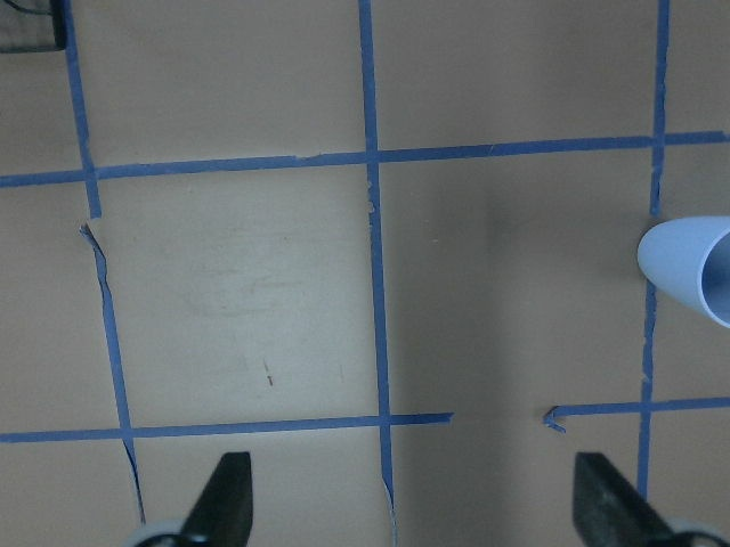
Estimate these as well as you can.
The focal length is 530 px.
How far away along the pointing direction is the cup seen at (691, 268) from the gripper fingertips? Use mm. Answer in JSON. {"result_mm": 209}
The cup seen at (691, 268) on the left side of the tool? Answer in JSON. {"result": false}
